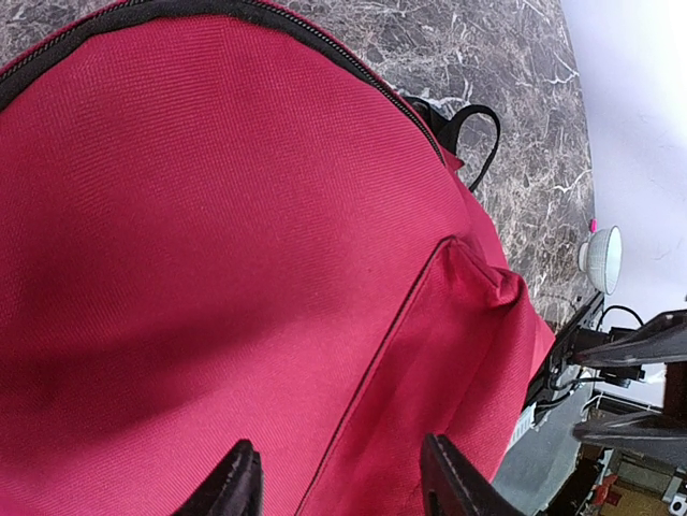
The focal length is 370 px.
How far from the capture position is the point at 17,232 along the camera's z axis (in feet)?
0.236

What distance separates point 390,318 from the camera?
0.150 m

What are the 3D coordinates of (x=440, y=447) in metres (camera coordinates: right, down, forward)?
(0.026, 0.047, 0.081)

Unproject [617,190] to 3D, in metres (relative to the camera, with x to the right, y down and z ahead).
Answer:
(0.536, -0.129, 0.545)

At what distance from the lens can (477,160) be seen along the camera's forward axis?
33.0 centimetres

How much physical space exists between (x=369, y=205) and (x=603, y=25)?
73.4 centimetres

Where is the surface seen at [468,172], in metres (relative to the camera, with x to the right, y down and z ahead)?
(0.126, -0.081, 0.324)

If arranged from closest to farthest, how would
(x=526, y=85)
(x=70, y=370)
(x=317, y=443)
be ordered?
1. (x=70, y=370)
2. (x=317, y=443)
3. (x=526, y=85)

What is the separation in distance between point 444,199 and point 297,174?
0.073 m

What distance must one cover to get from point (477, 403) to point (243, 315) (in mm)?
95

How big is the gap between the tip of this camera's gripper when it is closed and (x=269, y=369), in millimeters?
42

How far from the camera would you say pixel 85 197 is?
82 millimetres

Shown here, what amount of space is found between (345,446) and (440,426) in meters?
0.043

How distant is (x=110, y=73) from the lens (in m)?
0.079

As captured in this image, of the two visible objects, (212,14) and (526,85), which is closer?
(212,14)

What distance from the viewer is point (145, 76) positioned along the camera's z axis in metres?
0.084

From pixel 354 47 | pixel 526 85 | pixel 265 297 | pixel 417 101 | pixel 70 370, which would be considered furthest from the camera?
pixel 526 85

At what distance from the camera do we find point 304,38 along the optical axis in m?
0.107

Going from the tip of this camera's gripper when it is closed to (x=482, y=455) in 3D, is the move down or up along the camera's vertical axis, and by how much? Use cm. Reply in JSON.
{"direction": "down", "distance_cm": 2.3}

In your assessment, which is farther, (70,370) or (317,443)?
(317,443)

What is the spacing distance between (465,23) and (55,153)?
38.2 centimetres

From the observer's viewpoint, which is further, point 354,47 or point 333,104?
point 354,47

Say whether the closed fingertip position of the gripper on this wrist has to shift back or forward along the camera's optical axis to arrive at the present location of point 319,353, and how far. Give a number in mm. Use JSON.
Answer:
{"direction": "forward", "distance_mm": 41}

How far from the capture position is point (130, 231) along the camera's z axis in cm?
9.1

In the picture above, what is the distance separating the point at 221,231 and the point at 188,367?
4.3 cm

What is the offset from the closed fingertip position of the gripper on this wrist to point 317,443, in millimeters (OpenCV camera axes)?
(-9, 22, 47)

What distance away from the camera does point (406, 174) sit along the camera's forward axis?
14.2 cm
